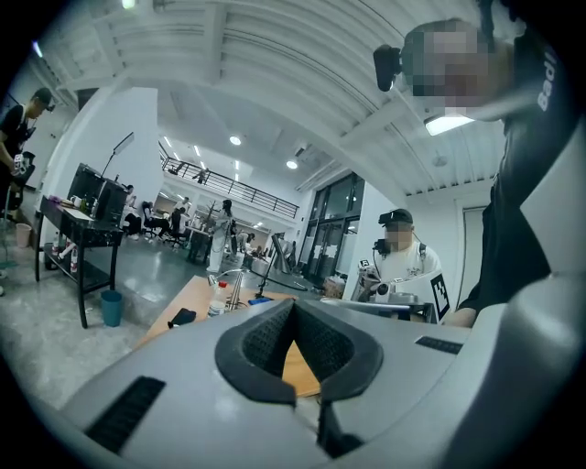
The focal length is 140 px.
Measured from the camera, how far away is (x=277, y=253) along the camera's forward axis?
1073mm

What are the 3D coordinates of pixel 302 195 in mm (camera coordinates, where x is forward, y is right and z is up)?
(6376, 430, 1783)

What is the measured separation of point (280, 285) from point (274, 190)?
13.444ft

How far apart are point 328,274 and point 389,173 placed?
137.30 inches

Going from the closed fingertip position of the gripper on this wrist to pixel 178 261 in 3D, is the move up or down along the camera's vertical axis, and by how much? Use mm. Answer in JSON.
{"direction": "down", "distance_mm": 598}

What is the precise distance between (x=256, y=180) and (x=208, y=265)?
13.061 ft

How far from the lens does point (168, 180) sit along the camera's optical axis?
435.1 cm

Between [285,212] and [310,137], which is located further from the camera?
[285,212]

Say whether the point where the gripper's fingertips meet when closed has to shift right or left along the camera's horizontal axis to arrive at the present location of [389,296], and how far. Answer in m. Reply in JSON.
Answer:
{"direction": "right", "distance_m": 0.121}

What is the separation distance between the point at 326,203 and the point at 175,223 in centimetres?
540.1

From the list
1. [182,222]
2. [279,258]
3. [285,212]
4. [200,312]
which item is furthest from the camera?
[285,212]

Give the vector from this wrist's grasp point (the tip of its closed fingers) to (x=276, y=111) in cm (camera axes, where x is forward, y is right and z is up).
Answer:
(119.9, -21.3, 149.2)

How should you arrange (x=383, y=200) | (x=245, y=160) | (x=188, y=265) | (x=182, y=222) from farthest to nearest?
(x=245, y=160)
(x=182, y=222)
(x=383, y=200)
(x=188, y=265)

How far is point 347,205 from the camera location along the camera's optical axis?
4.525 m

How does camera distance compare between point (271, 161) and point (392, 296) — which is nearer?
point (392, 296)

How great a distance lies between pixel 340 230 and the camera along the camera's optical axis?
15.188ft

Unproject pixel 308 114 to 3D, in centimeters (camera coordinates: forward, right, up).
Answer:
(143.9, 18.6, 150.9)

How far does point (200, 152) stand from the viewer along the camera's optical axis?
4.722 meters

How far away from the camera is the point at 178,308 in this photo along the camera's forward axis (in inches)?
19.90

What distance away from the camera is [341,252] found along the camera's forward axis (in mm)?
4331

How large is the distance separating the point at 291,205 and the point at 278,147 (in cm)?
254.4

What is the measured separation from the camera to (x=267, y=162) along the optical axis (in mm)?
5410

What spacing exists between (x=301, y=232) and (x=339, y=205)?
1929 millimetres

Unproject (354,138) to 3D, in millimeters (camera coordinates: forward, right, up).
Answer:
(1516, 801, 1238)

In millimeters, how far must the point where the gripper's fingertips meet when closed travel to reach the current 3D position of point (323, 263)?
4960

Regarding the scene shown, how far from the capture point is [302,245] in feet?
19.285

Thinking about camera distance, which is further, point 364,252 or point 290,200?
point 290,200
